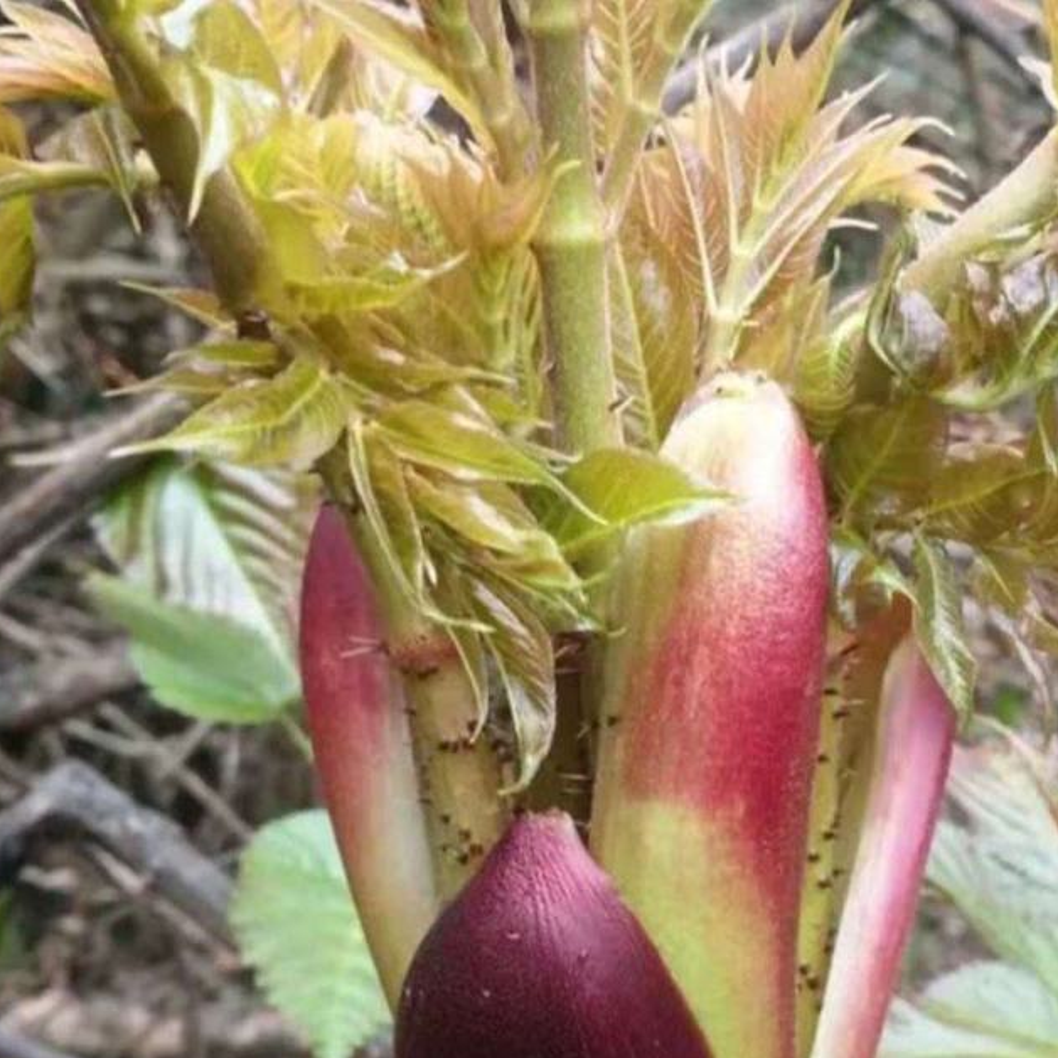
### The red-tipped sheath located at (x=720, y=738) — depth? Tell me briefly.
About 9.5 inches.

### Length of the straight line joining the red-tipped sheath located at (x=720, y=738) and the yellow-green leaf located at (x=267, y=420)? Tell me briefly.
It comes to 1.7 inches.

